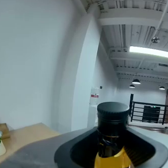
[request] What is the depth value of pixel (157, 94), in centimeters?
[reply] ~317.7cm
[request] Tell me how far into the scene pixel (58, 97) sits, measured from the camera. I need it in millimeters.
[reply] ~1149mm
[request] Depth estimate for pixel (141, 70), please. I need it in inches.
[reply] ~138.9in
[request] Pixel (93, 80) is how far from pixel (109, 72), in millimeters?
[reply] ~1660mm
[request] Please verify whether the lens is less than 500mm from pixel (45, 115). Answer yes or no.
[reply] no
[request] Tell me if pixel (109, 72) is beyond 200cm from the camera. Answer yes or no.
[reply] yes
